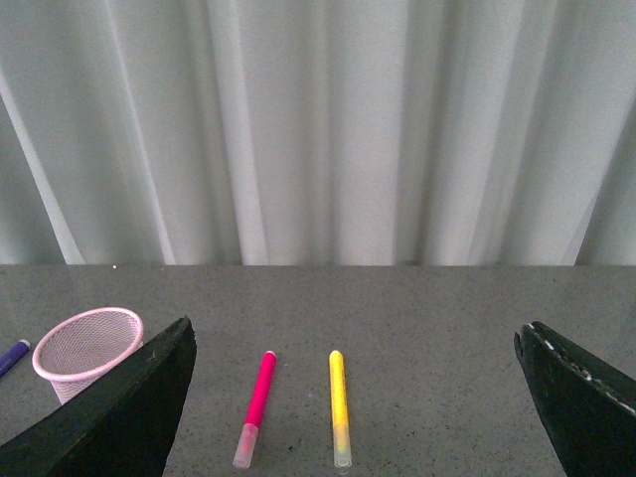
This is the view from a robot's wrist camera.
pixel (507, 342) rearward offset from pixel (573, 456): 41.2 cm.
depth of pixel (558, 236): 62.9 cm.
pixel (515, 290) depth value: 58.7 cm.
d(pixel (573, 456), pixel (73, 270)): 72.4 cm.
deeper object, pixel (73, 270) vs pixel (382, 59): Pixel (73, 270).
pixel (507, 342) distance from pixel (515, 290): 12.2 cm.
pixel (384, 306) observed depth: 55.5 cm.
